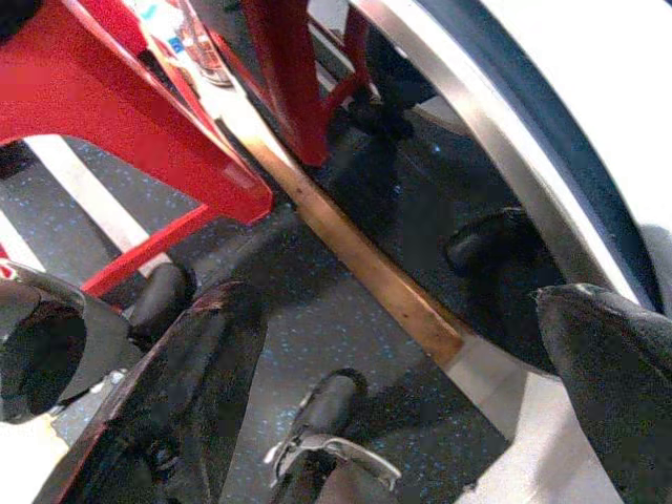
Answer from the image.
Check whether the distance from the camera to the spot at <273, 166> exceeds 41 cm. Yes
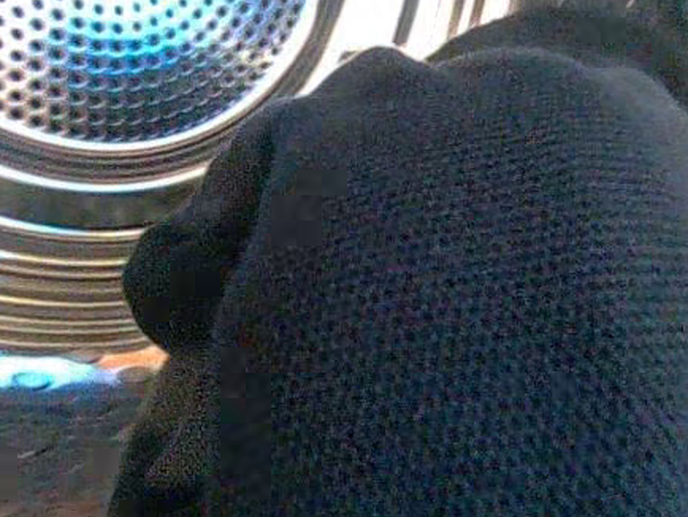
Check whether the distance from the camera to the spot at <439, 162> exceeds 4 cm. Yes
